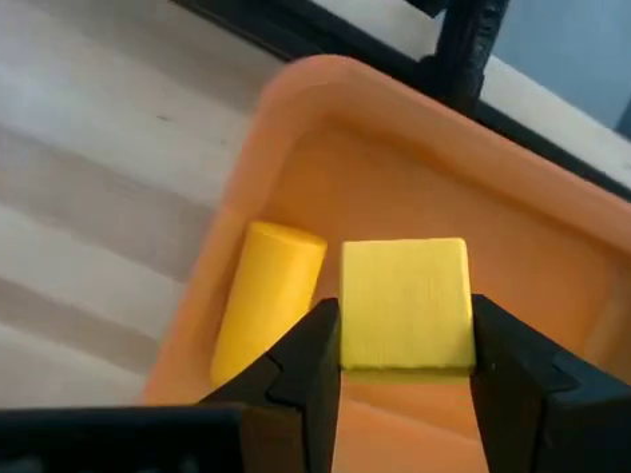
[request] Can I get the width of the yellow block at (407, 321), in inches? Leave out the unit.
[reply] 1.1
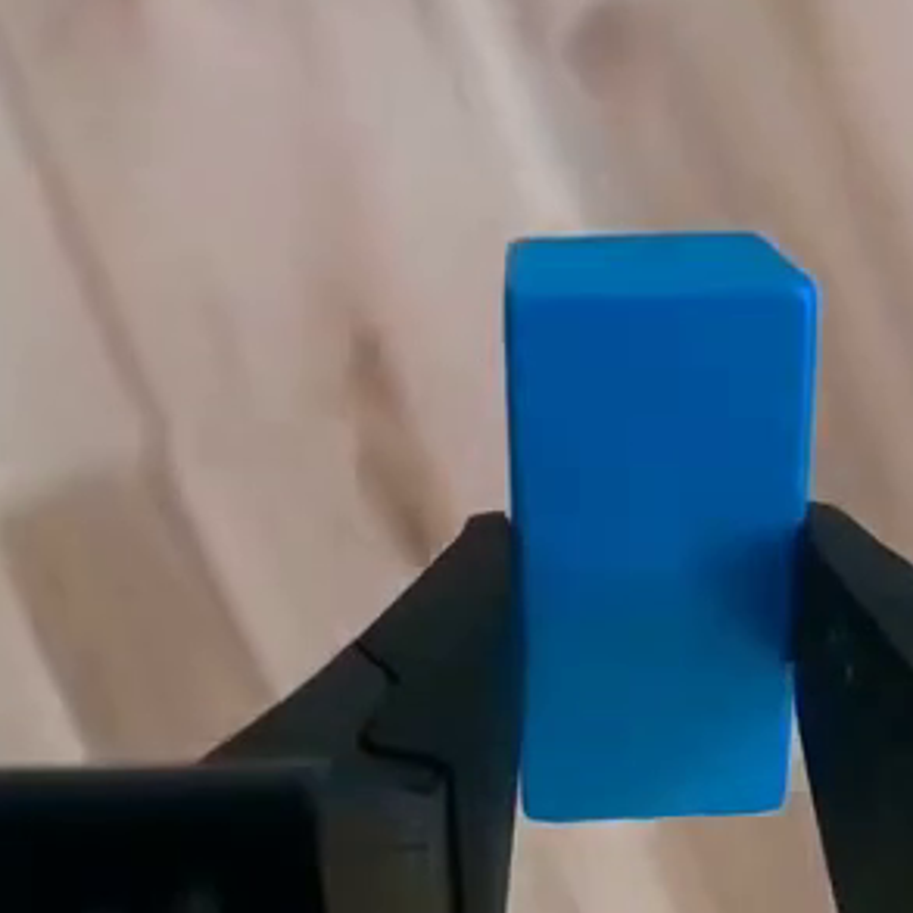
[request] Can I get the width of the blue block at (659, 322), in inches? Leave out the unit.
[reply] 1.0
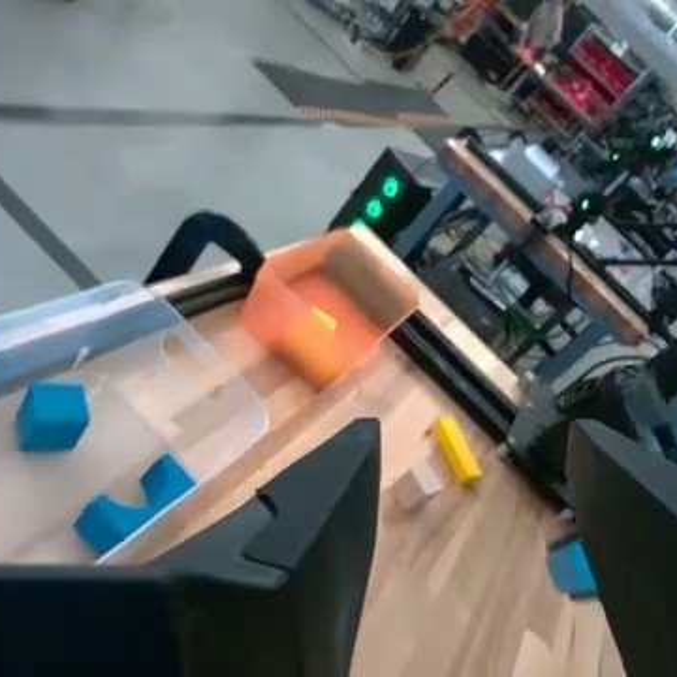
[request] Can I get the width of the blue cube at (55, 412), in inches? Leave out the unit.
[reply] 1.7
